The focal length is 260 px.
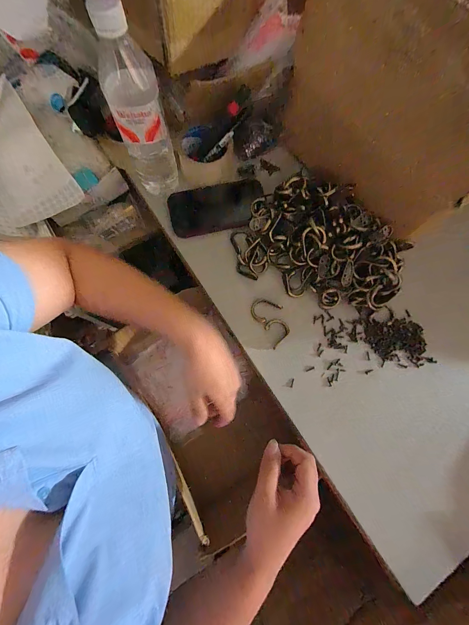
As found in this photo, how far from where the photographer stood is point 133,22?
27.1 centimetres

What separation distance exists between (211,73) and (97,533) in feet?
1.734

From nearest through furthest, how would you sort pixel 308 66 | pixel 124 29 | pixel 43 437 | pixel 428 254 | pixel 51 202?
pixel 43 437
pixel 124 29
pixel 308 66
pixel 51 202
pixel 428 254

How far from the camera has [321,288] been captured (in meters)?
0.392

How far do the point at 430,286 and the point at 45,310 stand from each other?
61.5cm

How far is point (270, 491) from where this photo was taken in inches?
10.69

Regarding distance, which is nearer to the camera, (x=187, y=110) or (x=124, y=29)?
(x=124, y=29)

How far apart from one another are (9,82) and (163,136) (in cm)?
31.2

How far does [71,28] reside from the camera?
0.392 m

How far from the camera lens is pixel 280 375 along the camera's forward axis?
37.3 centimetres

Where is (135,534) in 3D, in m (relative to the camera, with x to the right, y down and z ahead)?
(-0.089, 0.199, 0.231)

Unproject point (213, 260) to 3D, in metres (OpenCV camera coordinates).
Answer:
(-0.036, -0.089, 0.438)

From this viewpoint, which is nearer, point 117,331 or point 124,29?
point 124,29

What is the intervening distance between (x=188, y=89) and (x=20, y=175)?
1.022 ft

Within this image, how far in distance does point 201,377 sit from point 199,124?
393mm

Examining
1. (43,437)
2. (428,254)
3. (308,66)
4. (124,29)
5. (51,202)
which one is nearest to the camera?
(43,437)

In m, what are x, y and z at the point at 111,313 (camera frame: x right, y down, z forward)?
(-0.162, 0.001, 0.339)

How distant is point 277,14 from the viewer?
12.09 inches

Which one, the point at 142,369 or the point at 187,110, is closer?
the point at 187,110

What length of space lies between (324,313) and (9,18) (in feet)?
2.094

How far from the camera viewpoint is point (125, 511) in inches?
9.23

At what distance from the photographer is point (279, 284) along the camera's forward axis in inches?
16.20

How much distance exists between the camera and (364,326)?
395 mm
